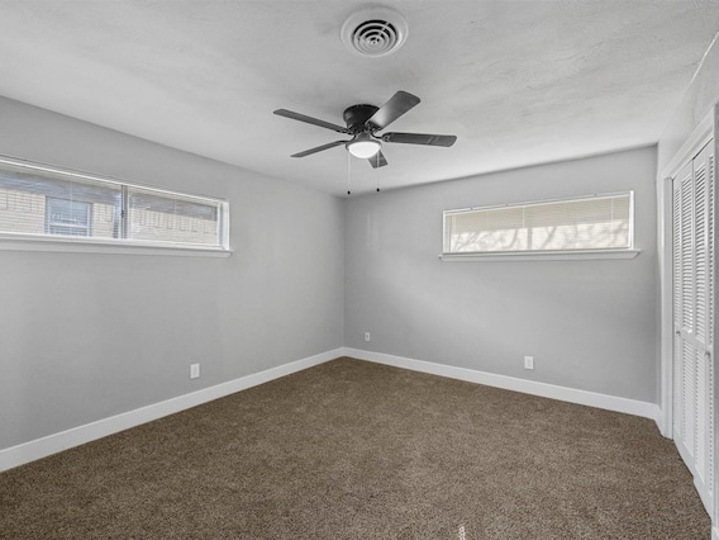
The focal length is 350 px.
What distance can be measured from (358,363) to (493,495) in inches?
114

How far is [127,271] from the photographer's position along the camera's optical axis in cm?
283

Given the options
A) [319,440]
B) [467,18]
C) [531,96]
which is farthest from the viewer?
[319,440]

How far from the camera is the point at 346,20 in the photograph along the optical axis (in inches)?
60.4

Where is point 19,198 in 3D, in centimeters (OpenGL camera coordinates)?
(-237, 50, -232)

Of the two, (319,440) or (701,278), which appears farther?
(319,440)

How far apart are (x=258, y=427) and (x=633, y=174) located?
13.2 feet

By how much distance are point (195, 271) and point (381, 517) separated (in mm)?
2622

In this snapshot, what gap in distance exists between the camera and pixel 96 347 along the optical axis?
2.64 metres

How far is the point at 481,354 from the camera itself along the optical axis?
4.08 m

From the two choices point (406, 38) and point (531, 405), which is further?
point (531, 405)

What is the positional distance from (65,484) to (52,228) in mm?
1730

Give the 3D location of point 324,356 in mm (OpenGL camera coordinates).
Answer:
(-504, -1228, -4890)

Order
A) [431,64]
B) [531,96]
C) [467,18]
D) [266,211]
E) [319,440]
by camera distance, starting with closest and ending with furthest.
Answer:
[467,18], [431,64], [531,96], [319,440], [266,211]

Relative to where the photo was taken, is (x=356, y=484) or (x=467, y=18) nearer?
(x=467, y=18)

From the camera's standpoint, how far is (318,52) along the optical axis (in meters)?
1.77

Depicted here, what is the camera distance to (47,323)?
2386mm

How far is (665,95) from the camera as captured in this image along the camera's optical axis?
7.51 feet

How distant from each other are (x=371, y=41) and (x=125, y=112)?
1.91 metres

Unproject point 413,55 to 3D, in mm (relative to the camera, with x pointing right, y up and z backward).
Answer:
(274, 1108, -1801)

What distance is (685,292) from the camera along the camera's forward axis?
7.90ft

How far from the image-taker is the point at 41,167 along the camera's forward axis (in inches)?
93.9

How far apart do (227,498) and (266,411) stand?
4.04 ft
